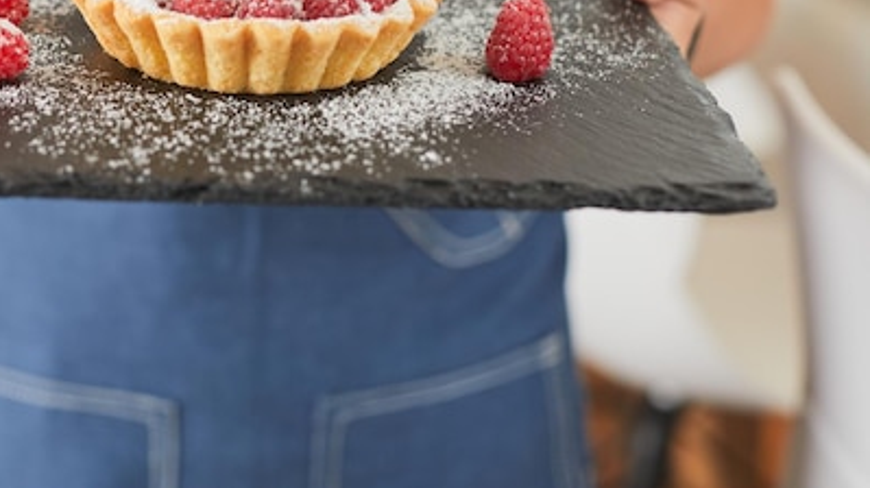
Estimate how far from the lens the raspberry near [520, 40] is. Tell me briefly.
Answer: The camera is 0.750 m from the raspberry near [520, 40].
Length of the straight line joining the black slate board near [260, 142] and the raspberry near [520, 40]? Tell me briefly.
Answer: It's about 0.084 m.
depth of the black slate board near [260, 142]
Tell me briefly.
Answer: Close to 0.721 m.
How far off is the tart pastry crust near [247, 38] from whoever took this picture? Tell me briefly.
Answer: About 0.757 m from the camera.
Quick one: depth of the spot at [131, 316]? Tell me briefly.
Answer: 0.918 m from the camera.
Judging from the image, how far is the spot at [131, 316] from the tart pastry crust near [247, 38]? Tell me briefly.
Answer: roughly 0.191 m
